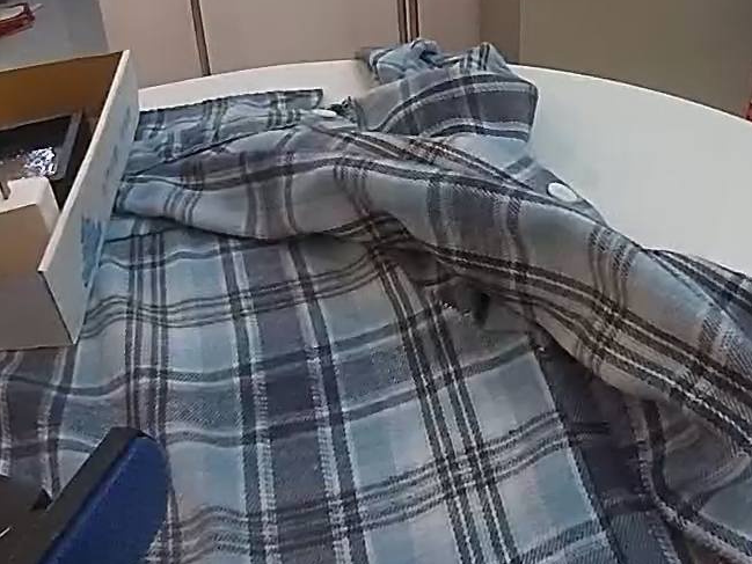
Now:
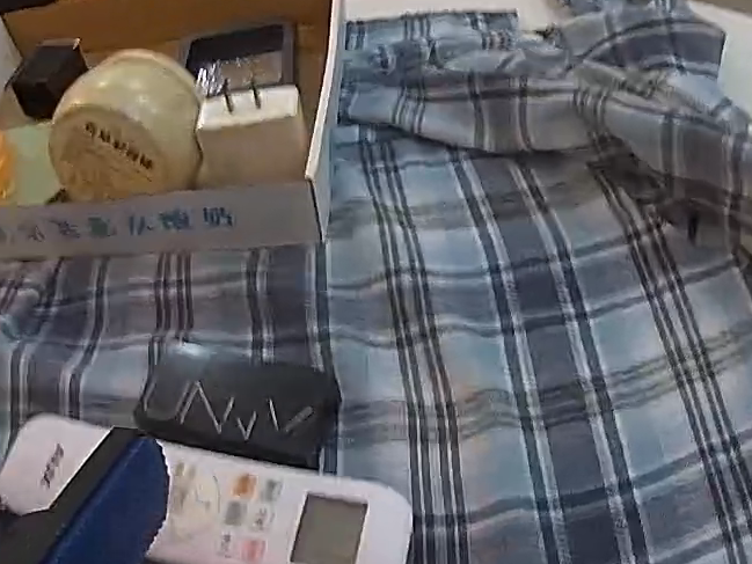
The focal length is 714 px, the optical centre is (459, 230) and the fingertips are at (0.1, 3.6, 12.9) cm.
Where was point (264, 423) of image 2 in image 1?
out of view
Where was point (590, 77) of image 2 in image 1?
[365, 146]
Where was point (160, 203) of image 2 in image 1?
out of view
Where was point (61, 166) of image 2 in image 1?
out of view
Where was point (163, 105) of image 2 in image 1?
out of view
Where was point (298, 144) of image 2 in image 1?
[41, 236]
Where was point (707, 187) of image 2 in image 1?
[487, 258]
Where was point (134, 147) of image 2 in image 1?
out of view
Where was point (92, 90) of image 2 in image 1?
out of view
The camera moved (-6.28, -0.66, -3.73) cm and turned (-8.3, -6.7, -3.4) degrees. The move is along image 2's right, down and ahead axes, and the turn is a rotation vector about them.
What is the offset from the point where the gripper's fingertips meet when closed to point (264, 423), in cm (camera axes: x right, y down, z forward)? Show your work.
Match in image 1: out of view, so can't triangulate
Depth: about 22.3 cm
Right of the camera: about -6.4 cm
Down from the camera: about 6.3 cm
Offset = (right, down, depth) - fingertips = (-6.4, 6.3, 22.3) - (0.1, 3.6, 12.9) = (-6.5, 2.7, 9.4) cm
Would closing now pinch that exact spot? no
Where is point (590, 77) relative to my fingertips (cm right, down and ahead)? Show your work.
Match in image 1: (365, 146)
Lens distortion: small
Corrected for the turn = (365, 146) rotated by (8.3, 6.7, 3.4) degrees = (456, 37)
Shift in x = 456 - 590 = -134 px
Pixels from centre = 456 - 459 = -3 px
Depth = (focal length * move right - pixels from centre * move ahead) / shift = (714 * (-6.28) - (-3) * (-3.73)) / (-134) = (-4483.92 - 11.19) / (-134) = -4495.11 / (-134) = 33.5 cm
Right of the camera: about 6.3 cm
Down from the camera: about -7.4 cm
Offset = (right, down, depth) - fingertips = (6.3, -7.4, 33.5) - (0.1, 3.6, 12.9) = (6.2, -11.0, 20.6) cm
Would closing now pinch that exact spot? no
